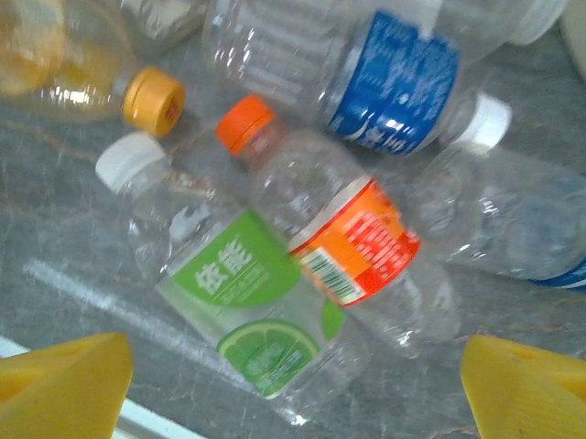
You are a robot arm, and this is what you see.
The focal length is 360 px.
**If air were blown at the orange cap at <151, 100> from the photo's middle outward, which way would the orange cap at <151, 100> be pushed, right or left?**
Left.

**A list of the two items meant to run from left to right was accidentally written right to left. Which item heads that mistaken list, the orange cap at <151, 100> or the orange-labelled bottle at <357, 241>?**
The orange-labelled bottle.

**If the image were mirrored left-to-right, which side would the blue-labelled bottle at <394, 77> be on relative to the green-labelled bottle at <243, 303>, left or right?**
Left.

**With scissors working down from the picture's top, which of the green-labelled bottle at <243, 303> or the orange cap at <151, 100> do they reach first?**
The orange cap.

